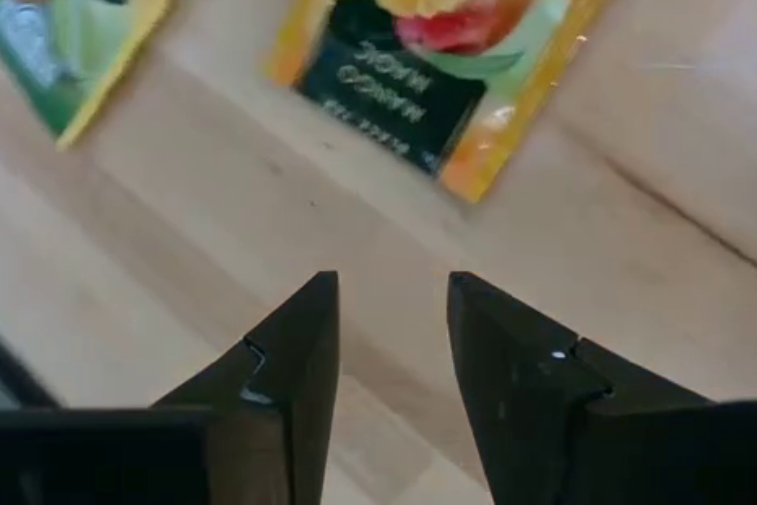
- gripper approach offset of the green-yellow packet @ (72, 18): 3 in
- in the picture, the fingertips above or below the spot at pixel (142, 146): below
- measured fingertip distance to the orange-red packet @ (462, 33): 2 in
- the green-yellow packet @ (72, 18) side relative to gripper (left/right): left
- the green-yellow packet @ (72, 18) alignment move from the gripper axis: 4 in left / 2 in up
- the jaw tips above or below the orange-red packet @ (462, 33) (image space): below
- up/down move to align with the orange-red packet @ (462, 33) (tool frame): 2 in up
